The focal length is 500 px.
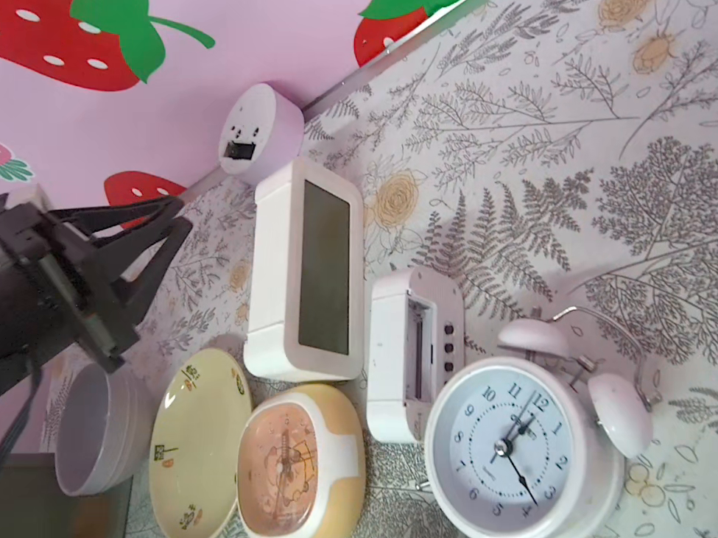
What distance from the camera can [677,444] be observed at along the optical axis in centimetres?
20.6

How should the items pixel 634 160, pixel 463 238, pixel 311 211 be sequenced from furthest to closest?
pixel 311 211 > pixel 463 238 > pixel 634 160

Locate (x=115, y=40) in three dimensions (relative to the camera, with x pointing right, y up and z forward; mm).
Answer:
(-206, 180, 443)

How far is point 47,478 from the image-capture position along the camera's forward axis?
1.578 ft

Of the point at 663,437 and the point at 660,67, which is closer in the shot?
the point at 663,437

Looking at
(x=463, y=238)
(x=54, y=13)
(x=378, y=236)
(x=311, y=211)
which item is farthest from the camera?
(x=54, y=13)

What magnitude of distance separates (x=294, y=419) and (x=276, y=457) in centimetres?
3.0

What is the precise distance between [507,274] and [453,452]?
106mm

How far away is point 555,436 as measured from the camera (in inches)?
7.99

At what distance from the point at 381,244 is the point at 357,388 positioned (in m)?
0.097

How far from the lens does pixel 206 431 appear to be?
44.4 cm

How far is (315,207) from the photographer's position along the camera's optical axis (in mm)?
346

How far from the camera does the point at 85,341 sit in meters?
0.279

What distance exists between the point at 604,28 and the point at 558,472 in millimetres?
234

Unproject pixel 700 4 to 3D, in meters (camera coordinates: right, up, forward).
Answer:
(0.177, 0.127, 0.253)

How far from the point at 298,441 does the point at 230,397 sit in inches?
5.03

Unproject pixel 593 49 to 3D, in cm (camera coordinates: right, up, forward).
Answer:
(13.7, 11.8, 28.8)

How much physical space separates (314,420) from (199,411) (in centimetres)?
19.3

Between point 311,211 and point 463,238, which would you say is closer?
point 463,238

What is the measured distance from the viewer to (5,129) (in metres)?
0.543

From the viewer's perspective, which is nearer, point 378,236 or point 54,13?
point 378,236

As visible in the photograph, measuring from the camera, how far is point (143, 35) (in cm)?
43.9

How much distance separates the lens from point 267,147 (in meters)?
0.441
